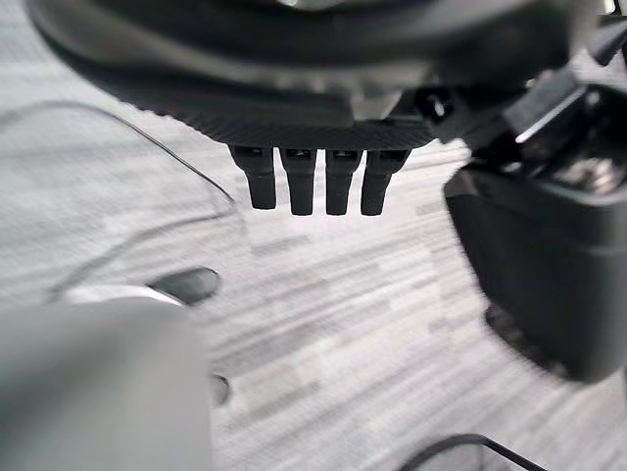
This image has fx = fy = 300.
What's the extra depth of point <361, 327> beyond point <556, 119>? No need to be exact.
Along the viewing axis, point <361, 327> lies beyond point <556, 119> by 67 cm.
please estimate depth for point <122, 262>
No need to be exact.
Looking through the camera, point <122, 262> is about 53 cm away.
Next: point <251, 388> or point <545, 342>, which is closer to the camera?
Checking point <251, 388> against point <545, 342>, the one with less depth is point <545, 342>.
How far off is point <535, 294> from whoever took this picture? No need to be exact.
Point <535, 294> lies at roughly 6 cm from the camera.
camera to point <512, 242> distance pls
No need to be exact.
The camera is separated from point <512, 242> by 6 cm.
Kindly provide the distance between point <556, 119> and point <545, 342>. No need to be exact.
The direct distance between point <556, 119> and point <545, 342> works out to 5 cm.
